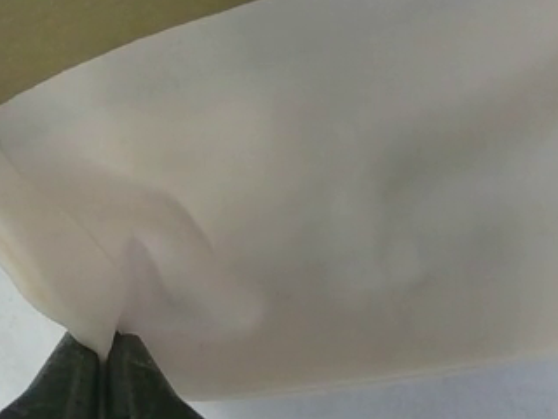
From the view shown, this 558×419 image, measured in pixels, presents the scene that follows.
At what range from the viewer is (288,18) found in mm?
121

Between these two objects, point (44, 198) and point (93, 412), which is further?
point (44, 198)

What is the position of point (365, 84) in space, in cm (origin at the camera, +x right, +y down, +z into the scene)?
(1.3, -1.9, 12.5)

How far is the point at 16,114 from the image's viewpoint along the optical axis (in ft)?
0.445

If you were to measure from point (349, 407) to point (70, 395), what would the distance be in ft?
0.250

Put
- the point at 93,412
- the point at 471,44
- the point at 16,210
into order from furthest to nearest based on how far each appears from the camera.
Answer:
the point at 16,210 → the point at 471,44 → the point at 93,412

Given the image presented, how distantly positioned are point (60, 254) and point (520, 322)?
0.086 metres

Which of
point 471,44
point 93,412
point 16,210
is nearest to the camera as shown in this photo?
point 93,412

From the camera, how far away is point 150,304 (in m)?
0.152

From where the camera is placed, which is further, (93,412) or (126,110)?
(126,110)

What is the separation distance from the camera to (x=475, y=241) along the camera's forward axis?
13.7 cm

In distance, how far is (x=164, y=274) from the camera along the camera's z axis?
0.149 m

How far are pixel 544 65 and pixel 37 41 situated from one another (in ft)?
0.260

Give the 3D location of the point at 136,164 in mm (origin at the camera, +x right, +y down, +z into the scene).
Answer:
(-26, -8, 139)

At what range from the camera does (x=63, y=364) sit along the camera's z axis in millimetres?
117

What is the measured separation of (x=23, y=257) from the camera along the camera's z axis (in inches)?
5.71

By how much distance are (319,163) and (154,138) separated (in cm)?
2.9

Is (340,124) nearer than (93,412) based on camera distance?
No

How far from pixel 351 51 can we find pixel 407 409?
76mm

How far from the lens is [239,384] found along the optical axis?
6.37 inches

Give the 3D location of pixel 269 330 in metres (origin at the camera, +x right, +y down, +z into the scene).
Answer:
(-0.002, 0.024, 0.153)

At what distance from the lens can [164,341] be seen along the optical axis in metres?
0.156
